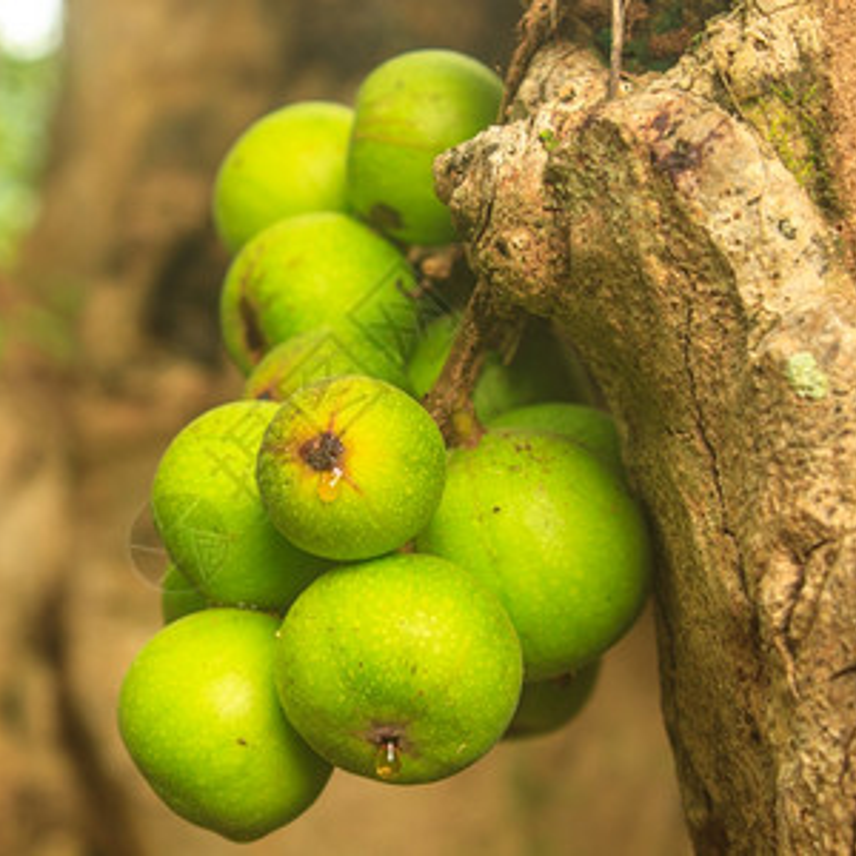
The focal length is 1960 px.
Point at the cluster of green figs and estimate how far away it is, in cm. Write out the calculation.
Location: (366, 492)
Edge pixels: (349, 771), (395, 58)
Apparent size = √((395 − 349)² + (771 − 58)²) = 714 px
Real size ≈ 10.6 cm
Depth = focal length × real size / apparent size = 1960 × 10.6 / 714 = 29.1 cm
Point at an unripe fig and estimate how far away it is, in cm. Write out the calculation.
Location: (546, 543)
Edge pixels: (477, 443), (614, 640)
Apparent size = √((614 − 477)² + (640 − 443)²) = 240 px
Real size ≈ 3.5 cm
Depth = focal length × real size / apparent size = 1960 × 3.5 / 240 = 28.6 cm
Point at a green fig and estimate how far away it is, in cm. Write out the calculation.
Location: (398, 669)
Edge pixels: (278, 651), (520, 683)
Apparent size = √((520 − 278)² + (683 − 651)²) = 244 px
Real size ≈ 3.4 cm
Depth = focal length × real size / apparent size = 1960 × 3.4 / 244 = 27.3 cm
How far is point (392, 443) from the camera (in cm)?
27.8
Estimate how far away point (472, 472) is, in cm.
29.5
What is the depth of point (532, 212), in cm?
28.7
